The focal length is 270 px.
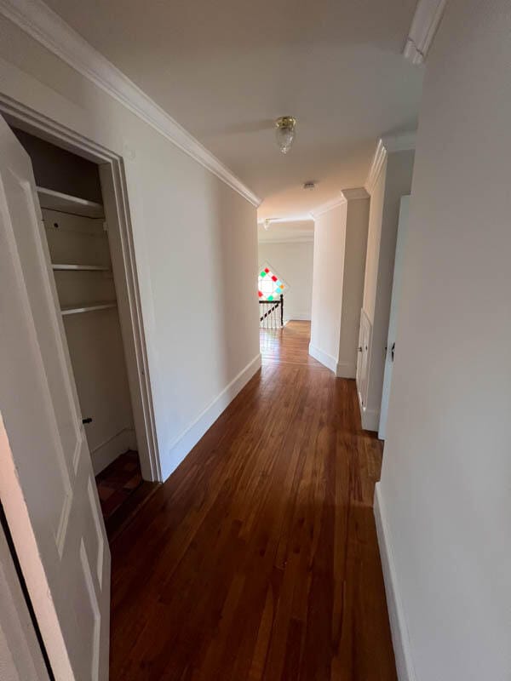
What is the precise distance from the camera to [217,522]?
162 centimetres

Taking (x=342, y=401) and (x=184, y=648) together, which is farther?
(x=342, y=401)

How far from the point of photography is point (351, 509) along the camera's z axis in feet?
5.56

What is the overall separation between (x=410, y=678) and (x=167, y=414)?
1.65 metres

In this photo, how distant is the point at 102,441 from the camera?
2061 millimetres

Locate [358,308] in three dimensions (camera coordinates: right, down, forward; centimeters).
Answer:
(133, -41, 351)

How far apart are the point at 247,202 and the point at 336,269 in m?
1.47

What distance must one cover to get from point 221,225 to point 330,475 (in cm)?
240

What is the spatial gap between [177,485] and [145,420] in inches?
21.6

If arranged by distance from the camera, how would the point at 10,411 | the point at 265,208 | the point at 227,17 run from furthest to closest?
the point at 265,208 > the point at 227,17 > the point at 10,411

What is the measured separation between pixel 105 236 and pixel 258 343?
2590mm

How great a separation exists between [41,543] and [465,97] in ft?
4.94

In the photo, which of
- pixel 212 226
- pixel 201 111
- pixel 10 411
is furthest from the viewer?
pixel 212 226

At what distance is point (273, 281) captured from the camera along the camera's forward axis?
8438 mm

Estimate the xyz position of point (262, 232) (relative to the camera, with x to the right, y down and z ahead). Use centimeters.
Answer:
(19, -286, 721)

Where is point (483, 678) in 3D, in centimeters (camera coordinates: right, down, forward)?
(45, 67, 54)

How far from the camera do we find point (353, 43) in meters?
1.14

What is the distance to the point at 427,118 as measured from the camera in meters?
1.03

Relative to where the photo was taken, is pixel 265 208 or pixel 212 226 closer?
pixel 212 226

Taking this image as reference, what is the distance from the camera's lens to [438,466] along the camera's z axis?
2.69 ft

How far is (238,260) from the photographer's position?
312 cm

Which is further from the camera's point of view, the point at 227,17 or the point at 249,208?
the point at 249,208

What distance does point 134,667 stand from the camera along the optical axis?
1023 millimetres
